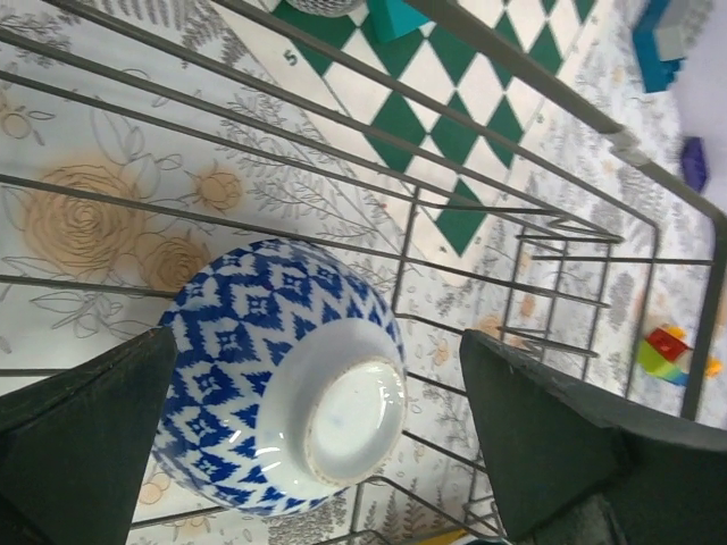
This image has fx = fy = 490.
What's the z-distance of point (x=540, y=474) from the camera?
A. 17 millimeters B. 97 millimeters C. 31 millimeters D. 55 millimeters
B. 97 millimeters
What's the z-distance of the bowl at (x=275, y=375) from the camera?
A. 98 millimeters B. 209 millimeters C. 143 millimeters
C. 143 millimeters
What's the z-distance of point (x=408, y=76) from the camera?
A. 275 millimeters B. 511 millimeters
A. 275 millimeters
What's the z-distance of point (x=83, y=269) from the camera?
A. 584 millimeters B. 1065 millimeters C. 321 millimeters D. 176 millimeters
D. 176 millimeters
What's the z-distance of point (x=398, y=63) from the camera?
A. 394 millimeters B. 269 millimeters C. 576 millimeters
B. 269 millimeters
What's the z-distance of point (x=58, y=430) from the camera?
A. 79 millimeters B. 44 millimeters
A. 79 millimeters
